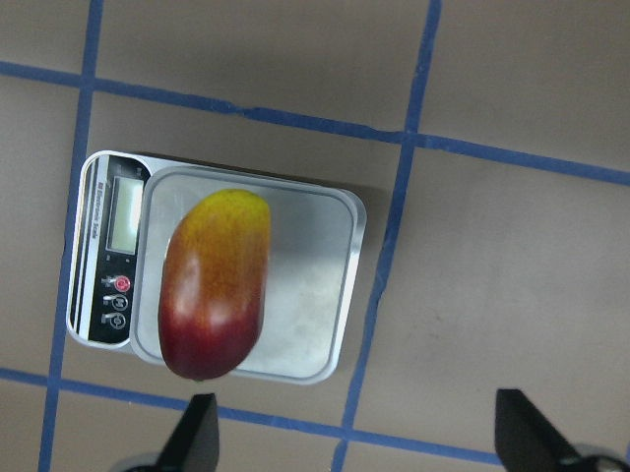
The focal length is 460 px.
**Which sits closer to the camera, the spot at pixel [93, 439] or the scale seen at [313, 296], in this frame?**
the scale seen at [313, 296]

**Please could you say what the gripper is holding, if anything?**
Nothing; the gripper is empty.

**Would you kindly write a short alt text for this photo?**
A ripe fruit rests on a small electronic scale on a tiled surface, with dark gripper tips at the bottom edge.

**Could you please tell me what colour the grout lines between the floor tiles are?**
The grout lines are dark blue.

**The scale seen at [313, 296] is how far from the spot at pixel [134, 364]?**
0.170 meters

